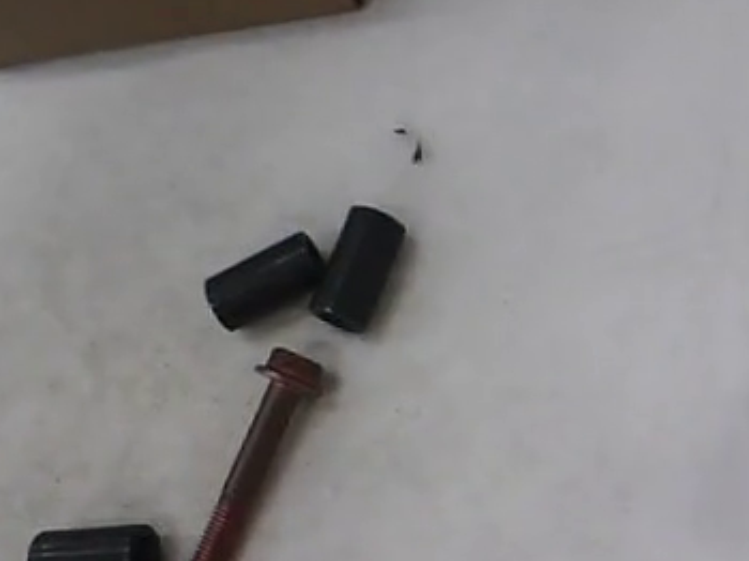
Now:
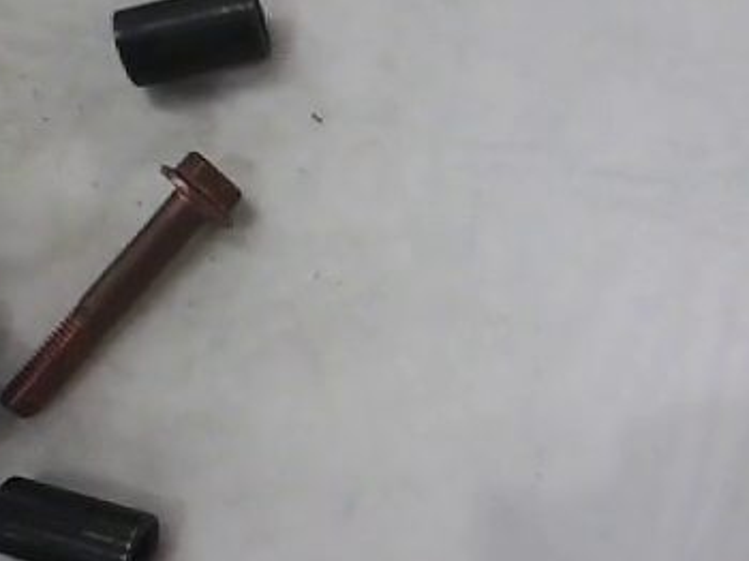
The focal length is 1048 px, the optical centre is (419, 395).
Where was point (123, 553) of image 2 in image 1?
out of view
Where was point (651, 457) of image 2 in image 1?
[720, 465]
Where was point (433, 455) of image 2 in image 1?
[534, 523]
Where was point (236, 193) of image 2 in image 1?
[317, 367]
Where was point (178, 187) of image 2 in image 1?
[272, 378]
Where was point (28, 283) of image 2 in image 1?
[183, 492]
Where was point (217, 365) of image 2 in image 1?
[339, 507]
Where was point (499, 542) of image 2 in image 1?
out of view
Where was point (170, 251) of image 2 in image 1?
[280, 430]
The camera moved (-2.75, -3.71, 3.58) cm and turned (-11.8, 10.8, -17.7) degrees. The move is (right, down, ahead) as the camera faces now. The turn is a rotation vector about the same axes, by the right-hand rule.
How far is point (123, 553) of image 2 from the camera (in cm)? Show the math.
In image 1: out of view, so can't triangulate
Depth by eye ≈ 23.0 cm
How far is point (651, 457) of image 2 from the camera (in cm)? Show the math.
In image 1: (720, 465)
Lens distortion: small
With the camera's turn undone = (720, 465) rotated by (11.8, -10.8, 17.7) degrees = (516, 308)
Shift in y = 308 - 457 = -149 px
Pixels from centre = 308 - 395 = -87 px
Depth = (focal length · move down - pixels from centre · move ahead) / shift = (1048 · (-3.71) - (-87) · 3.58) / (-149) = (-3888.08 - (-311.46)) / (-149) = -3576.62 / (-149) = 24.0 cm
